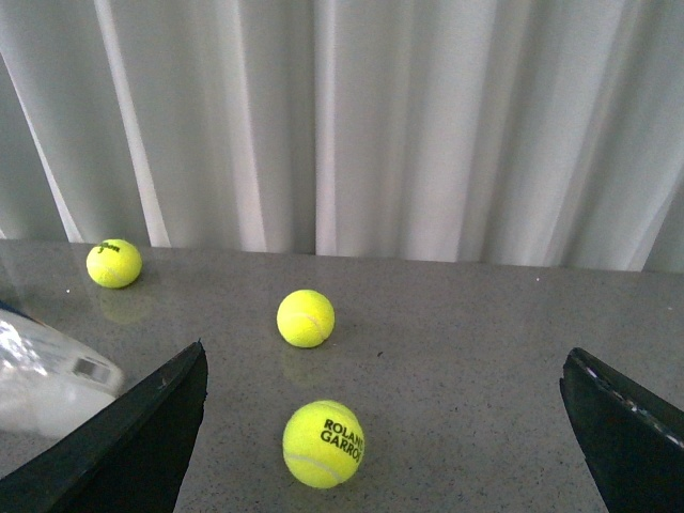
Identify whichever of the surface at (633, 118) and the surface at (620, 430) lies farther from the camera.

surface at (633, 118)

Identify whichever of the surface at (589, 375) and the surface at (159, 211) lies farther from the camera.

surface at (159, 211)

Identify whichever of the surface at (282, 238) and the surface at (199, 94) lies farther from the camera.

surface at (282, 238)

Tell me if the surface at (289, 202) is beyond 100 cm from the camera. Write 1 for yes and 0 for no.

0

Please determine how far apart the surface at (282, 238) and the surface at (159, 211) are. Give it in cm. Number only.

19.9

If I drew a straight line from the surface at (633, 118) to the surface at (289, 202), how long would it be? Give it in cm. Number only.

52.5

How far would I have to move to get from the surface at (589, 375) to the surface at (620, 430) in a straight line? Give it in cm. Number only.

1.2

